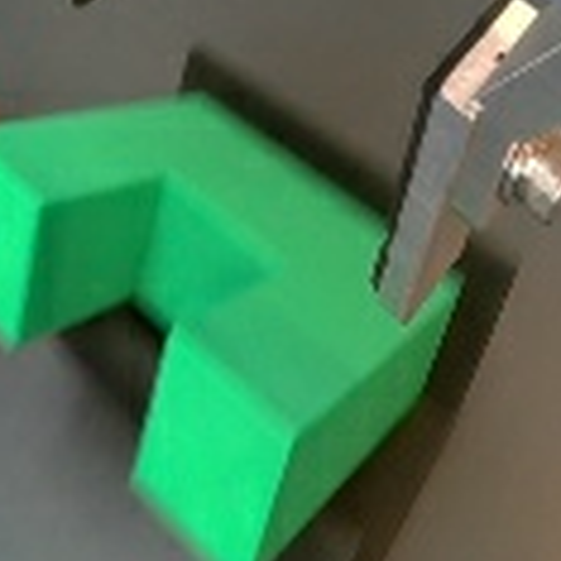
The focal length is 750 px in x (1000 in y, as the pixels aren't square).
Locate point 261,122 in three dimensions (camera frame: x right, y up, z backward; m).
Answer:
(-0.007, 0.039, -0.249)

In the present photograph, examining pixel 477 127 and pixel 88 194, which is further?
pixel 88 194

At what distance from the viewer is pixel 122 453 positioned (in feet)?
0.789

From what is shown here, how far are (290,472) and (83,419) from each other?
0.120m

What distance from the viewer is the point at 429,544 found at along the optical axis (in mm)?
226

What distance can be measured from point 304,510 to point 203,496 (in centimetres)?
2.6

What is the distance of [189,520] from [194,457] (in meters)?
0.011

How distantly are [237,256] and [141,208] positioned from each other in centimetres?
2.8

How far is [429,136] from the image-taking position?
0.112 meters

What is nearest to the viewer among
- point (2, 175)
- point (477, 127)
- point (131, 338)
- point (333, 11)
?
point (477, 127)

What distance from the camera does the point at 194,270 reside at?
0.202 m

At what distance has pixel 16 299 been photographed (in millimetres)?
173

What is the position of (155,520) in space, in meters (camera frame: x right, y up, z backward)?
(-0.039, -0.056, -0.232)

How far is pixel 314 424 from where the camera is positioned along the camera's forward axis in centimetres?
14.9

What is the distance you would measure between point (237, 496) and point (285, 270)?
5.3cm

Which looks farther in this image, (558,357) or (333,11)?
(333,11)

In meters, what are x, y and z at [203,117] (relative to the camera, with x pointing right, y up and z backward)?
(-0.025, 0.040, -0.244)

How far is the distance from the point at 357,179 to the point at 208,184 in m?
0.051

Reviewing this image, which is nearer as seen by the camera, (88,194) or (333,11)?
(88,194)

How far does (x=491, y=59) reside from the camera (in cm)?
10.9

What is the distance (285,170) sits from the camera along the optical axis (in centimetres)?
24.0

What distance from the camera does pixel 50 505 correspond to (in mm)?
234

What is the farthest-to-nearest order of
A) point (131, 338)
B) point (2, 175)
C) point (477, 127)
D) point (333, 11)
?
1. point (333, 11)
2. point (131, 338)
3. point (2, 175)
4. point (477, 127)
